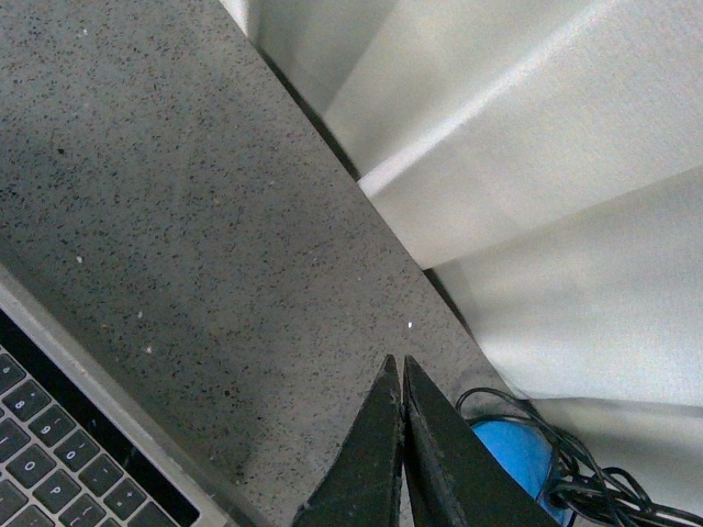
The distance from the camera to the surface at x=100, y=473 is twenty-three centimetres.
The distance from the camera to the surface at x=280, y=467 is twenty-eight centimetres.
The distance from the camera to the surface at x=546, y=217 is twenty-four centimetres.
